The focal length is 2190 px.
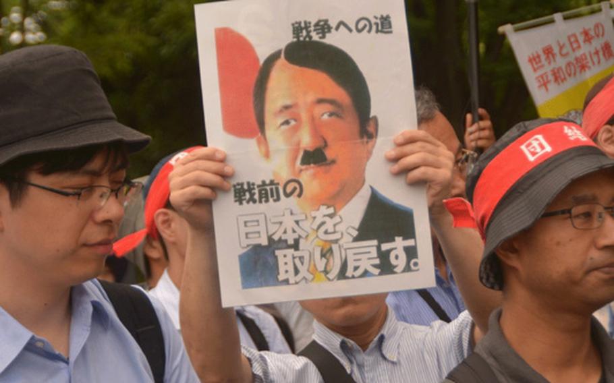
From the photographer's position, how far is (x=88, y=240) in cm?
511

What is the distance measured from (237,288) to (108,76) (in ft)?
31.1

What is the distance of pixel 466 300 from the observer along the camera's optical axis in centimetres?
627

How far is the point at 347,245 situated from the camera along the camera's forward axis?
5.50 meters

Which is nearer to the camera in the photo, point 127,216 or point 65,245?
point 65,245

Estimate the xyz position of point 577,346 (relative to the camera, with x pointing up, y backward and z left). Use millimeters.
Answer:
(-391, -5496, -679)

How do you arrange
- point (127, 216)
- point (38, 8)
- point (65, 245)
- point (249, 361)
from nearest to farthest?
point (65, 245) < point (249, 361) < point (127, 216) < point (38, 8)

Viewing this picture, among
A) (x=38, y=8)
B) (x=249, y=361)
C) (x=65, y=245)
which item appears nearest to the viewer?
(x=65, y=245)

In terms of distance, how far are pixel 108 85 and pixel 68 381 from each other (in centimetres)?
1109

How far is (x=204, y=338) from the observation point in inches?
230

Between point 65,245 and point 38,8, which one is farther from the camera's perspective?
point 38,8

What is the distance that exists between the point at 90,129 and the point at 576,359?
1.35 metres

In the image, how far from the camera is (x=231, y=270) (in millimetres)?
5488

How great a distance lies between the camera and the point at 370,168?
5.50 meters

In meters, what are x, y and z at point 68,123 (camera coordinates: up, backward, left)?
(0.16, -5.12, 0.56)

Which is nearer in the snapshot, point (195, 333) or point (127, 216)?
point (195, 333)

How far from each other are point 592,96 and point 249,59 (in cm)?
248

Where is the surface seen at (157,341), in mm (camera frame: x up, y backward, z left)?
(-375, -5465, 373)

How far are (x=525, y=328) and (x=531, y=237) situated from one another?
231 millimetres

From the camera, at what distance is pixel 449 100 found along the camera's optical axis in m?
15.0

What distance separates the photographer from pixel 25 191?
16.5 ft

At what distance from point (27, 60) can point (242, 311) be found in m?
3.26

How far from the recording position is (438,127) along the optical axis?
9039mm
